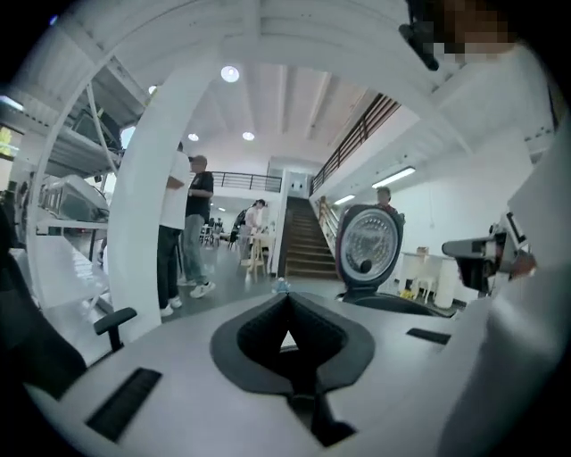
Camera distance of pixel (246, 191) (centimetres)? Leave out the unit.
565.4
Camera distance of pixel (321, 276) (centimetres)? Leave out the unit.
264.1
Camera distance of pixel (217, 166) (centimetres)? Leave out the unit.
541.2
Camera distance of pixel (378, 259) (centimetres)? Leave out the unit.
40.7
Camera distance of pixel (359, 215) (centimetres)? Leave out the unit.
37.5
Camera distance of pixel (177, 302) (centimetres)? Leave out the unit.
95.1
